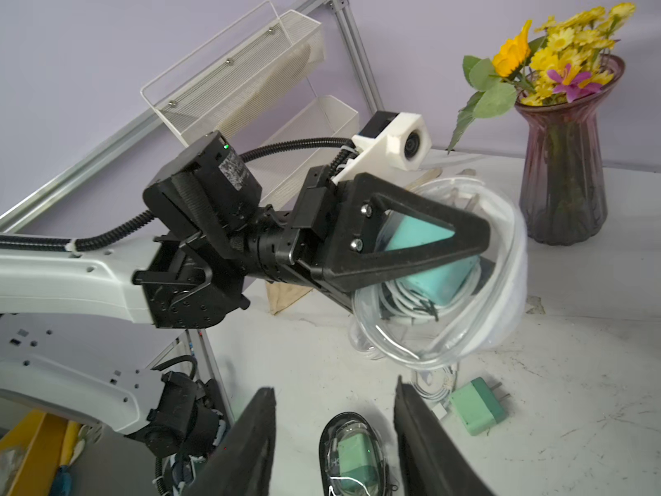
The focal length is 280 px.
Of the spot at pixel <647, 354> and the light blue charger at <438, 279>, the camera is closer to the light blue charger at <438, 279>.
The distance separating the light blue charger at <438, 279> and the spot at pixel <647, 354> is roughly 13 inches.
From the look of it, the spot at pixel <298, 31> is 22 inches from the camera.
The spot at pixel <122, 277> appears at a camera distance of 9 inches.
The picture puts the spot at pixel <405, 63> at a depth of 26 inches.
From where the picture was taken, the spot at pixel <462, 434> is about 13 inches away.
